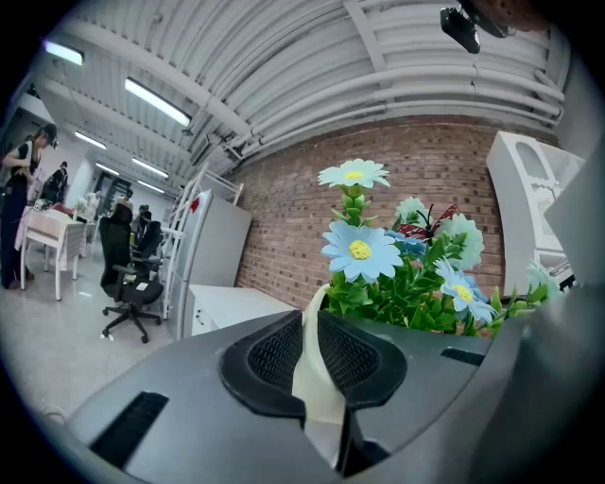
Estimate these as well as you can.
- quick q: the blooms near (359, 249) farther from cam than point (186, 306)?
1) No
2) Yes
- 1)
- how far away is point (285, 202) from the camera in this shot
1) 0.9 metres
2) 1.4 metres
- 2)
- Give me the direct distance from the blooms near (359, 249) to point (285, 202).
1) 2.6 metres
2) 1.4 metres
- 2)
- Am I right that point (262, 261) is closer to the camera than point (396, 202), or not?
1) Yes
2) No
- 2)
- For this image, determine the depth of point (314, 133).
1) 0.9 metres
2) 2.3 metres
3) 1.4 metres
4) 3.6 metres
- 3)
